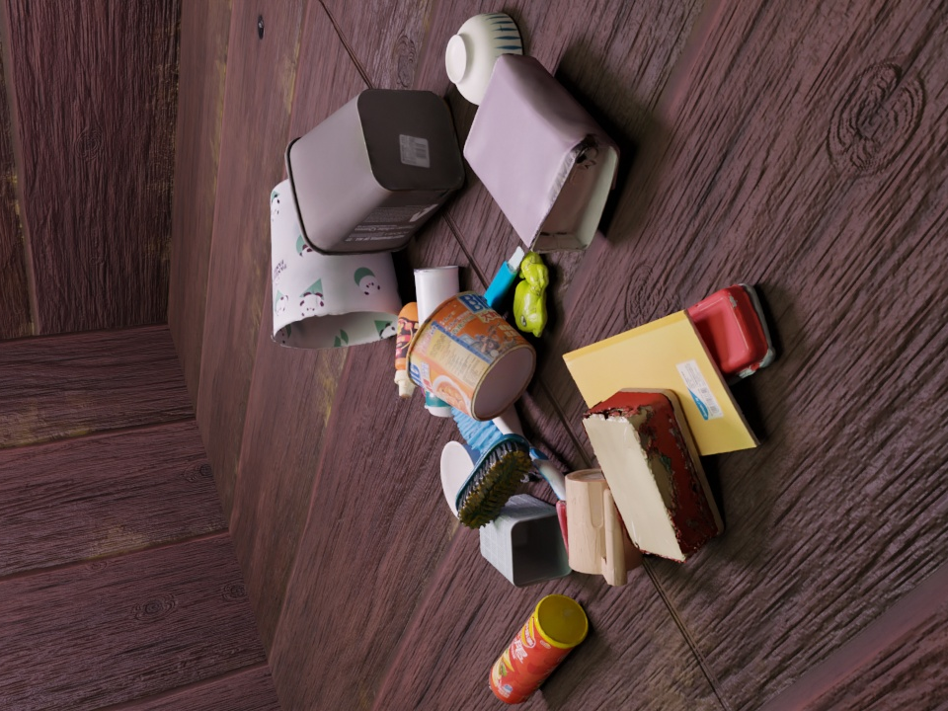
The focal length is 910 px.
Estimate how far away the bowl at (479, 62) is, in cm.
115.4
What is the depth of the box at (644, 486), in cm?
90.8
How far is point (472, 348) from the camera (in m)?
1.13
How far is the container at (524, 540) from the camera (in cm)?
119.9
